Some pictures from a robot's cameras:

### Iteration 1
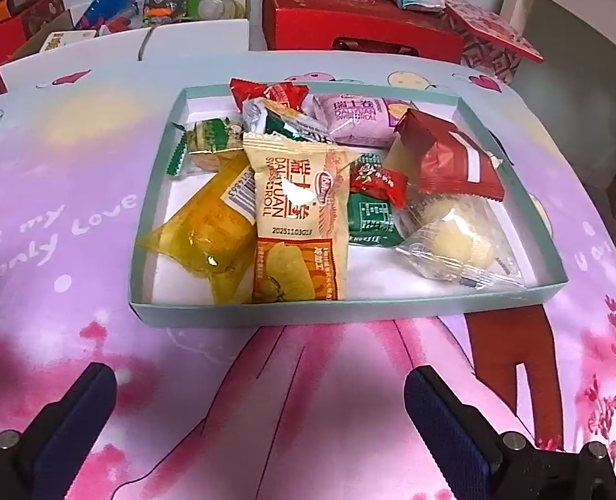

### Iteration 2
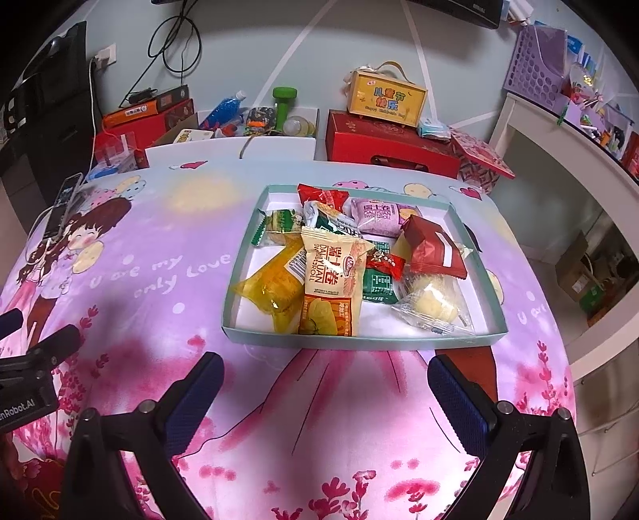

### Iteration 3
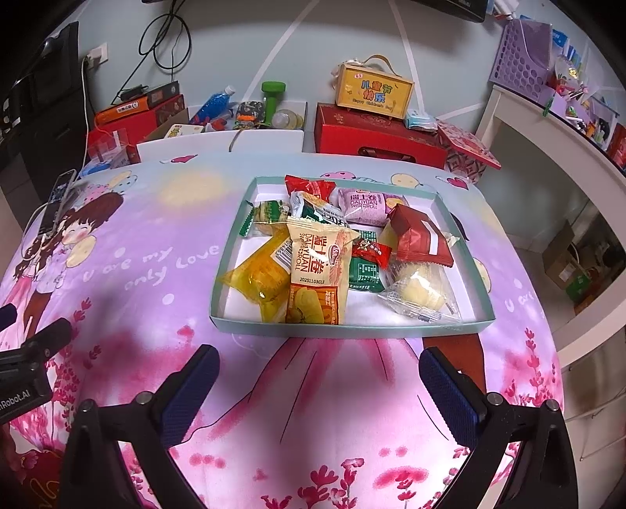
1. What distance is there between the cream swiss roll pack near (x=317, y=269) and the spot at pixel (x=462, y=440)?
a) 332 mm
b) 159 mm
b) 159 mm
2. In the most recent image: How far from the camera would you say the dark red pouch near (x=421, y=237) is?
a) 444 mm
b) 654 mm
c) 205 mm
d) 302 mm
c) 205 mm
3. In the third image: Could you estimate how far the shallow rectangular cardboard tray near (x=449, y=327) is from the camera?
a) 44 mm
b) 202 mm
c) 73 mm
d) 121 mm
b) 202 mm
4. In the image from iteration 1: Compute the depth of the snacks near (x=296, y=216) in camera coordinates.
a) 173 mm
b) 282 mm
a) 173 mm
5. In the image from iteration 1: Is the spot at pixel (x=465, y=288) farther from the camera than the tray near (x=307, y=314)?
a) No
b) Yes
b) Yes
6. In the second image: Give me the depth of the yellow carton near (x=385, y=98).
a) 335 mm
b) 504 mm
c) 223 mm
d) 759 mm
b) 504 mm
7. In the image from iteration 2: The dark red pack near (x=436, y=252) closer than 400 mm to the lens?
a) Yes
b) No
a) Yes
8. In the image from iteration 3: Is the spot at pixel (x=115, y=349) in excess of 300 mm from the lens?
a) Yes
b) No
b) No
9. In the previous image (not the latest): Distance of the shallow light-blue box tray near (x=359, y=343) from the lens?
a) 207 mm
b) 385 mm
a) 207 mm
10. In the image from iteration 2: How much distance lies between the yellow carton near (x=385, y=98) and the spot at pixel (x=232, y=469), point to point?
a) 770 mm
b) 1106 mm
a) 770 mm
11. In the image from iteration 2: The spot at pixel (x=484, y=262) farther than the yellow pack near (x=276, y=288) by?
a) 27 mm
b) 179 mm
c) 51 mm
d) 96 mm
d) 96 mm
